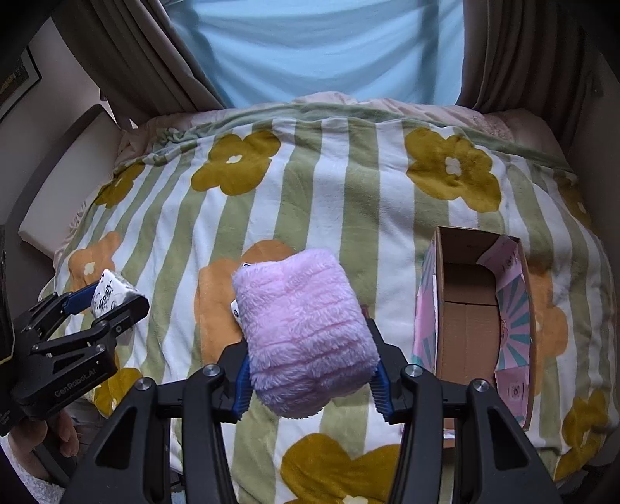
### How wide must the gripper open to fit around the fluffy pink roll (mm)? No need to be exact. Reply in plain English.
The breadth of the fluffy pink roll is about 47 millimetres.

